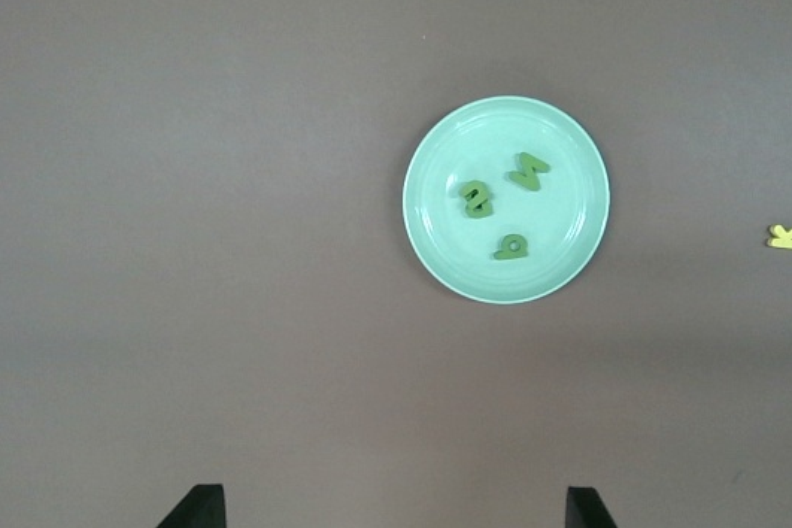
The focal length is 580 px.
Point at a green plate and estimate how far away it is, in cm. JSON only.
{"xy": [478, 142], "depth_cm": 57.0}
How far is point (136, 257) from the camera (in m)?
0.617
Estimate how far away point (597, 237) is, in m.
0.562
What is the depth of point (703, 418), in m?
0.621
